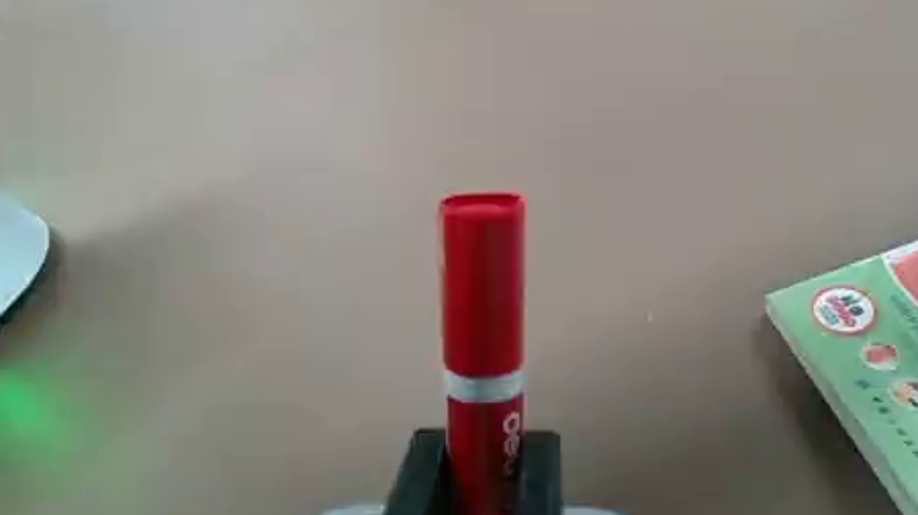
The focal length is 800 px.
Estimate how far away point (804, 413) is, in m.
0.349
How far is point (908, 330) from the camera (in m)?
0.351
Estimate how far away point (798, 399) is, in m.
0.354
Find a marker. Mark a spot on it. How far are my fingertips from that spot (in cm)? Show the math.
Where the fingertips would meet: pixel (489, 475), depth ≈ 15.6 cm
Marker: pixel (479, 221), depth ≈ 13.4 cm
Forward = object depth - fingertip depth = 13.4 - 15.6 = -2.2 cm
Right of the fingertips ≈ 0.0 cm
Down from the fingertips ≈ -5.0 cm
Total distance = √(forward² + right² + down²) = √((-2.2)² + 0.0² + (-5.0)²) = 5.5 cm
